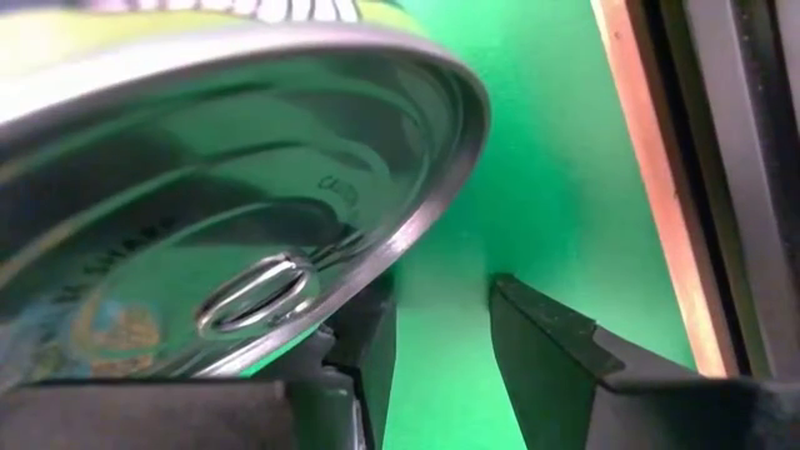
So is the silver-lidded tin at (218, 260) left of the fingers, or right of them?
The silver-lidded tin at (218, 260) is positioned to the gripper's left.
